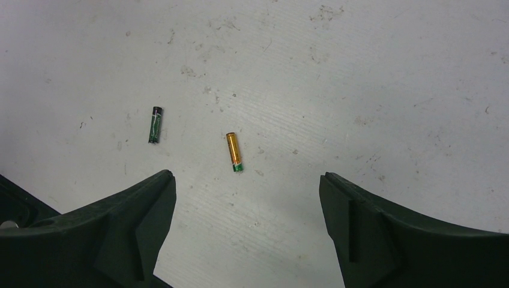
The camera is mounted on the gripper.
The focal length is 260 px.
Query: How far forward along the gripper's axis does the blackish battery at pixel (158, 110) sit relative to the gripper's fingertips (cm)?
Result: 14.4 cm or so.
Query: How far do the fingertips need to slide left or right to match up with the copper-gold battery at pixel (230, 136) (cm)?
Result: Roughly 2.1 cm left for the copper-gold battery at pixel (230, 136).
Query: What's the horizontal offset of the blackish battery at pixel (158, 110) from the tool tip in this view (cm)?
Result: From here, 10.7 cm left.
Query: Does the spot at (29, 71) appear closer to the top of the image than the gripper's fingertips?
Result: Yes.
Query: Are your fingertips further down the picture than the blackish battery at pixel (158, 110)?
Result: Yes.
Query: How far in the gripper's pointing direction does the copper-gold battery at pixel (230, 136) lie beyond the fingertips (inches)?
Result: Approximately 4.2 in.
